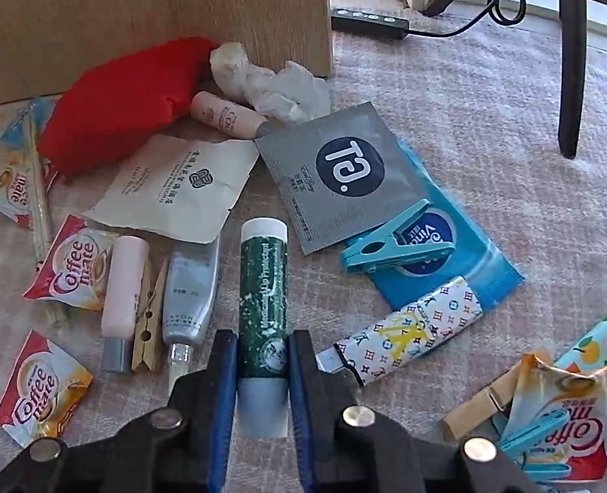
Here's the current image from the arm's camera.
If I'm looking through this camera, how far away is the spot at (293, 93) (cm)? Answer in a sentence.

The estimated depth of the spot at (293, 93) from the camera is 23.1 cm.

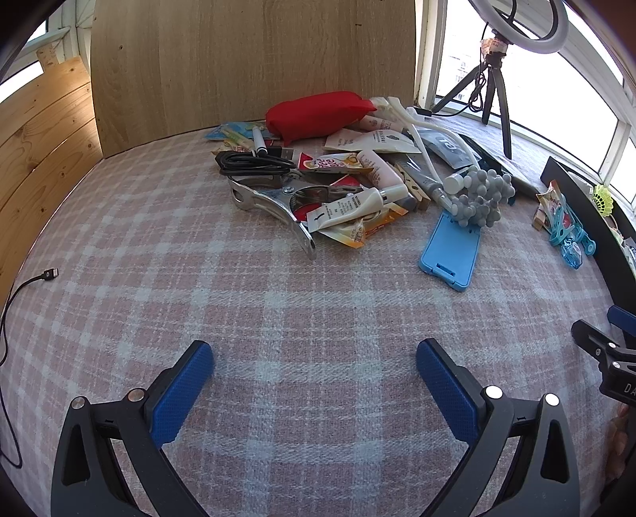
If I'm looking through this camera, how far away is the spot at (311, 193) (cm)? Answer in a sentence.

The estimated depth of the spot at (311, 193) from the camera is 16.2 cm.

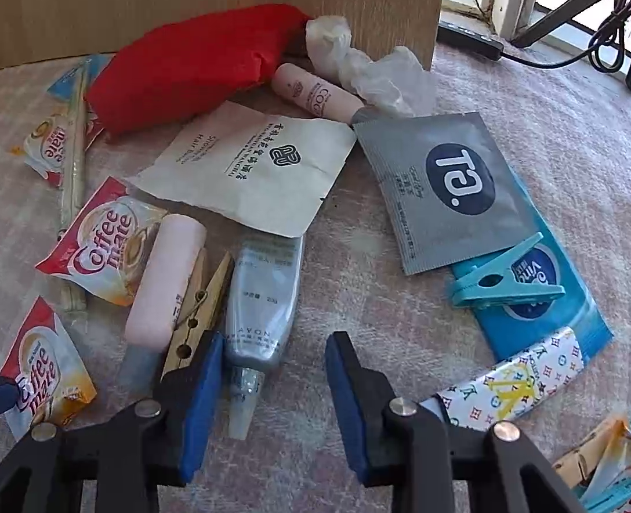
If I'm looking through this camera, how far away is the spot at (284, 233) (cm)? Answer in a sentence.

The estimated depth of the spot at (284, 233) from the camera is 13.1 cm.

